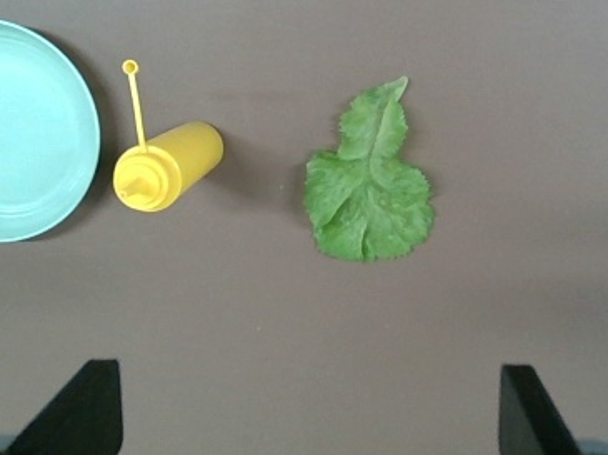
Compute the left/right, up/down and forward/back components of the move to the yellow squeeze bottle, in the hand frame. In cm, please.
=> 12.3 cm to the left, 1.0 cm up and 27.6 cm forward in the hand's frame.
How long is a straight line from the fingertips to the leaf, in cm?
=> Looks like 41.9 cm.
